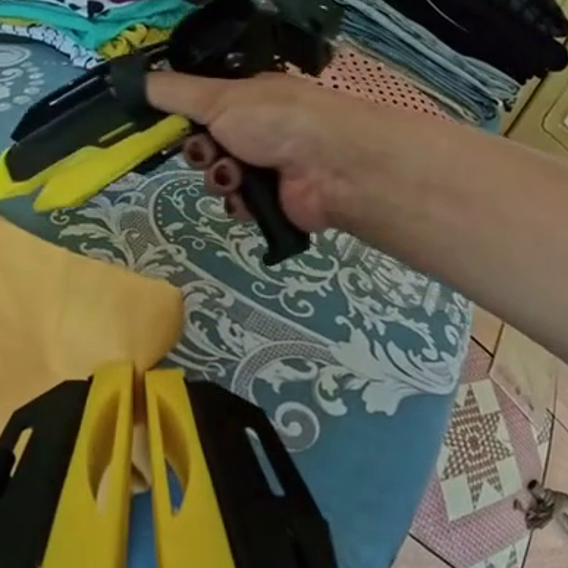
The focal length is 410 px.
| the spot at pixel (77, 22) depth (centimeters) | 42 |
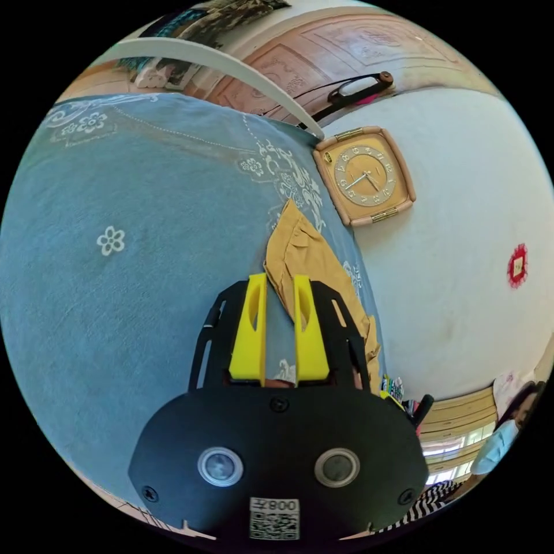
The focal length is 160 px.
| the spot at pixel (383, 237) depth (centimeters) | 68 |
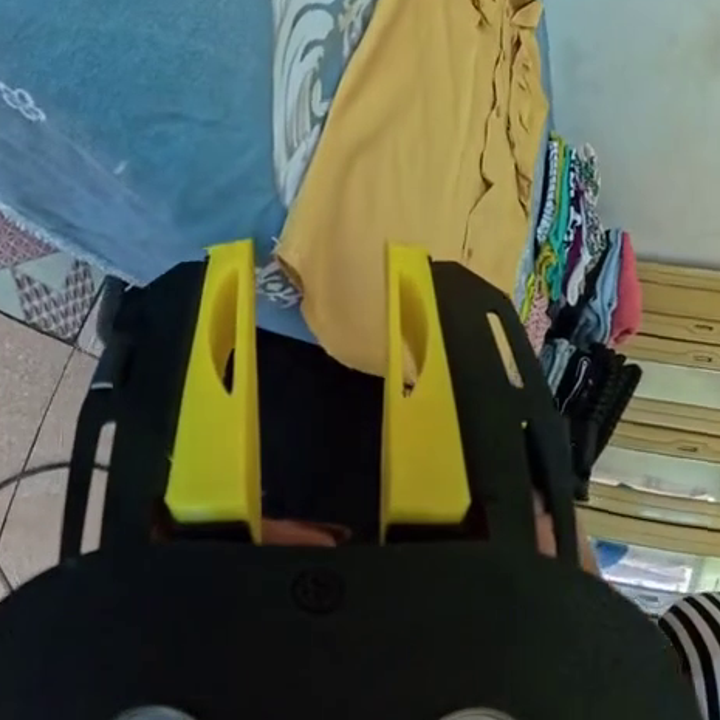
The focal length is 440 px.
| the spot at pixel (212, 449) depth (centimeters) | 7 |
